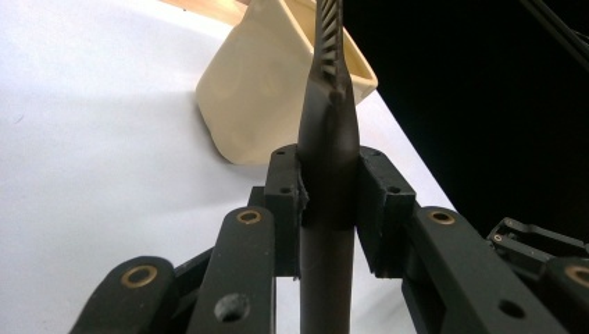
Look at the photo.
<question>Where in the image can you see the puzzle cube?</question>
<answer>I can't find the puzzle cube in this picture.</answer>
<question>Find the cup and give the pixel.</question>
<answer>(257, 89)</answer>
